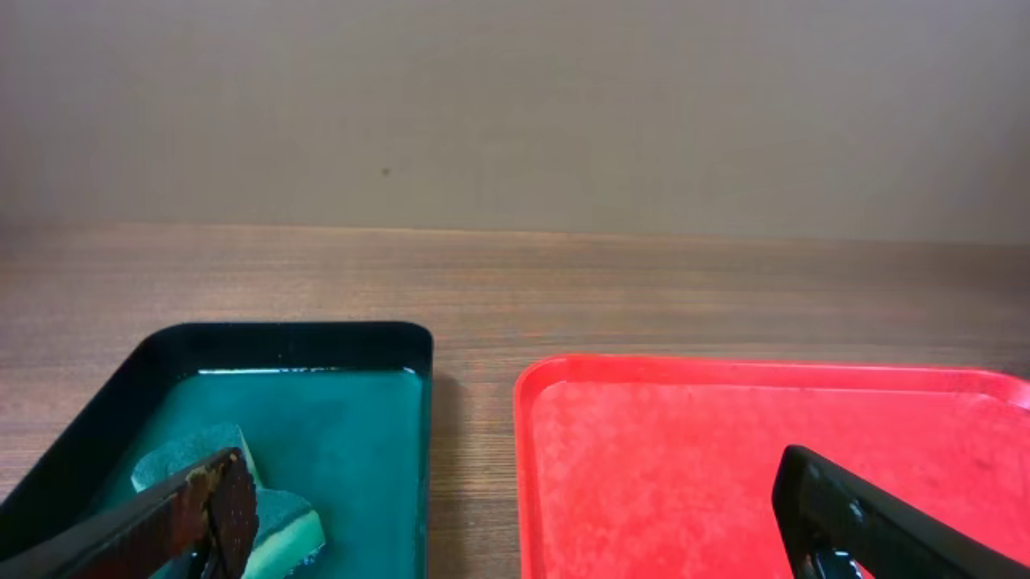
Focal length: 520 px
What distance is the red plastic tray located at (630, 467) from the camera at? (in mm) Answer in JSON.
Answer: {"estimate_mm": 316}
